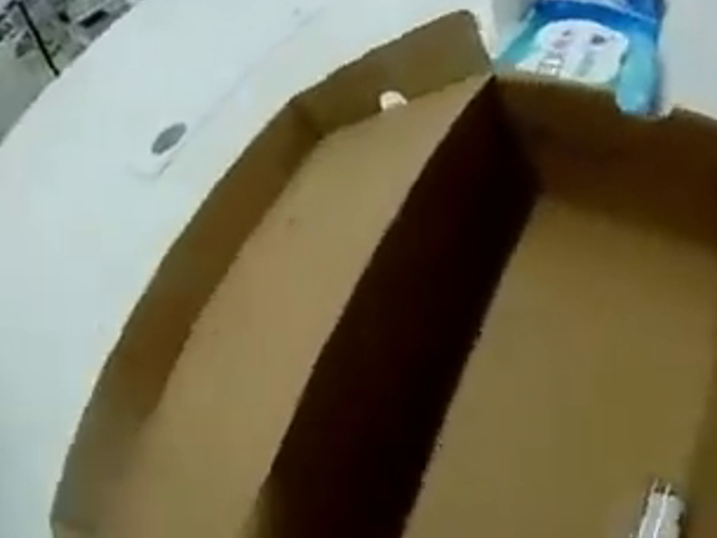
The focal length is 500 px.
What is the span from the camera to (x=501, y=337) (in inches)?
9.58

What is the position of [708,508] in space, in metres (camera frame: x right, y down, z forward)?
(0.130, 0.093, 0.139)

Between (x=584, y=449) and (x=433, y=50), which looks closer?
(x=584, y=449)

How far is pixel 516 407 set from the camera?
22.1 cm

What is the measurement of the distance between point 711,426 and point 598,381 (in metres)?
0.060

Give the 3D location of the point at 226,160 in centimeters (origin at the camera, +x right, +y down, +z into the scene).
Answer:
(-11.5, -9.0, 40.3)

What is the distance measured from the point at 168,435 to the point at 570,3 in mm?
415

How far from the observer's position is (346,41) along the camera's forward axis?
465 mm

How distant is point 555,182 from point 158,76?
20.57 inches

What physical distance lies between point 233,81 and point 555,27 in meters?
0.316

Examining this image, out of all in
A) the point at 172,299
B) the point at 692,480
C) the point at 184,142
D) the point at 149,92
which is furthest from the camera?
the point at 149,92

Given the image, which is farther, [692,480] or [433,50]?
[433,50]

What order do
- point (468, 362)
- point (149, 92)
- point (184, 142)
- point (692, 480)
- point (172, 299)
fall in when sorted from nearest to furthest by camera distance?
1. point (692, 480)
2. point (468, 362)
3. point (172, 299)
4. point (184, 142)
5. point (149, 92)

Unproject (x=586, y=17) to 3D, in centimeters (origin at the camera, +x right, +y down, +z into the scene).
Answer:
(16.2, -21.2, 33.5)

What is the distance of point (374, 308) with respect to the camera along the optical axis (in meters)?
0.192

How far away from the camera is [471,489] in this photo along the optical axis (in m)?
0.206

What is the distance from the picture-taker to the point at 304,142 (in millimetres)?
346

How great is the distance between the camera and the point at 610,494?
0.183 metres

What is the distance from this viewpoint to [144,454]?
0.250 meters

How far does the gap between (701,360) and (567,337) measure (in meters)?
0.072

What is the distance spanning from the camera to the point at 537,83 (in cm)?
21.8

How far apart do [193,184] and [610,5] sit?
36.8 centimetres

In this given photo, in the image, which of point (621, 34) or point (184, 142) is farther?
point (184, 142)
